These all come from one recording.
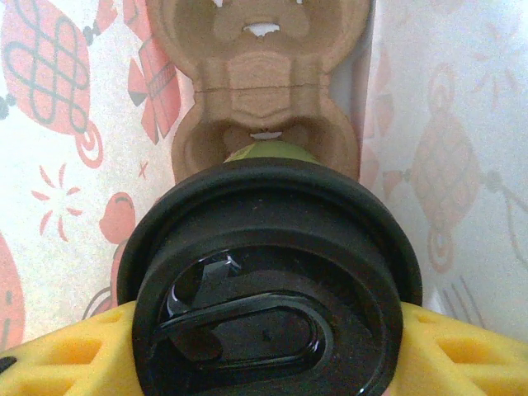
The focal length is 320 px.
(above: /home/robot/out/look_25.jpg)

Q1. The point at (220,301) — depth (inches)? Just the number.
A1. 3.0

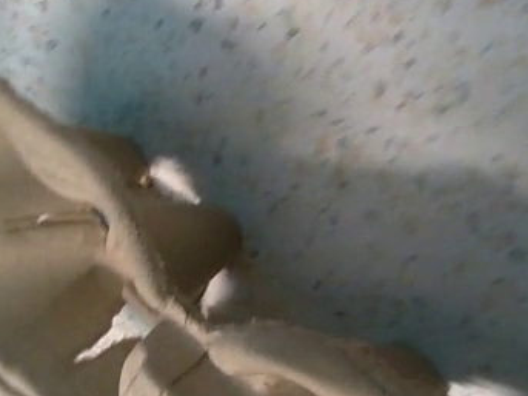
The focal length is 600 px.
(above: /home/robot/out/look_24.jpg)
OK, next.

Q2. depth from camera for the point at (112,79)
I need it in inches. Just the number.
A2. 7.5

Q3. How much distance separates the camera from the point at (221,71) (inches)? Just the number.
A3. 6.2

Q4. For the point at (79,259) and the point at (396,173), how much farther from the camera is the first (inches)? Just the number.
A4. 1.9

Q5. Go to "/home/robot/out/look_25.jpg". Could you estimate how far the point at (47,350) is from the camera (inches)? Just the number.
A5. 2.7

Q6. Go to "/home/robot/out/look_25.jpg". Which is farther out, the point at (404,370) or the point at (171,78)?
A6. point at (171,78)

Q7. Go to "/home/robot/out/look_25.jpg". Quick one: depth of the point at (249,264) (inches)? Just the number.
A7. 3.0

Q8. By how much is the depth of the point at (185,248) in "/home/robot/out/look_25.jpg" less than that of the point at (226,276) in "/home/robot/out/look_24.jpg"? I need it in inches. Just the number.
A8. 4.2

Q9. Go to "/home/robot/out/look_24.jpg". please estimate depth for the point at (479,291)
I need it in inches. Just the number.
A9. 4.7

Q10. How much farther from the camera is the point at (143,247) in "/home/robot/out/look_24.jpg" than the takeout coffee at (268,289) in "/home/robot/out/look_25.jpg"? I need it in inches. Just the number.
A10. 2.1

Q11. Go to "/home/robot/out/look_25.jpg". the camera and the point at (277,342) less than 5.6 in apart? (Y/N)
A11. Y

